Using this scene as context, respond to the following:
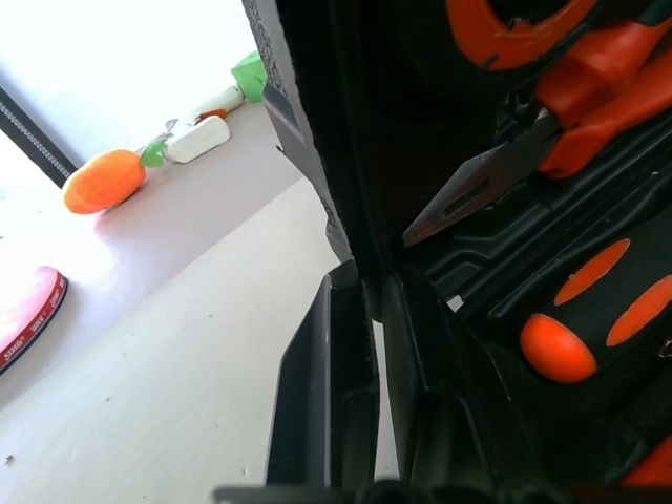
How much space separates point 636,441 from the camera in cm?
9.2

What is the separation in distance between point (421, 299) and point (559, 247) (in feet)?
0.193

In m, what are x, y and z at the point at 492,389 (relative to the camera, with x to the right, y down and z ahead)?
(0.024, 0.021, 0.063)

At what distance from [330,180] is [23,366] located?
0.269 metres

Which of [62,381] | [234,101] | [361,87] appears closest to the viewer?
[361,87]

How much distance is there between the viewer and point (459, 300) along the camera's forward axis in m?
0.114

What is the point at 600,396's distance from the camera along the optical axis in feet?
0.333

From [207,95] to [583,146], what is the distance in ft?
1.857

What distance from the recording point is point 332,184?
0.231 ft

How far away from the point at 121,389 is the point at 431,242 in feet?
0.510

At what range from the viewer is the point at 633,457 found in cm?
9.1

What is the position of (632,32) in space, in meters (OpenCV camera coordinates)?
(0.059, -0.043, 0.079)

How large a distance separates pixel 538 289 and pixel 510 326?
0.041 feet

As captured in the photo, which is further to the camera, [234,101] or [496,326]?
[234,101]

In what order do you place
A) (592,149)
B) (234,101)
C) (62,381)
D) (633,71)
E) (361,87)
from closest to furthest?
(361,87) < (633,71) < (592,149) < (62,381) < (234,101)

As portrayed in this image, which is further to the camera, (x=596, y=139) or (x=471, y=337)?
(x=596, y=139)

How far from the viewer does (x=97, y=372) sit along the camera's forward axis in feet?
0.667

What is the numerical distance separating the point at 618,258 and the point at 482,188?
41 millimetres

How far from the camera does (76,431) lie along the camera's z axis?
0.174 metres

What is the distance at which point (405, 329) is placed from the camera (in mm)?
70

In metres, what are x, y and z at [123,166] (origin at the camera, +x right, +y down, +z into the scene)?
(-0.224, -0.091, 0.435)

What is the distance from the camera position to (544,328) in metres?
0.102

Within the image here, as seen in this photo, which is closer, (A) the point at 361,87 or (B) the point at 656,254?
(A) the point at 361,87
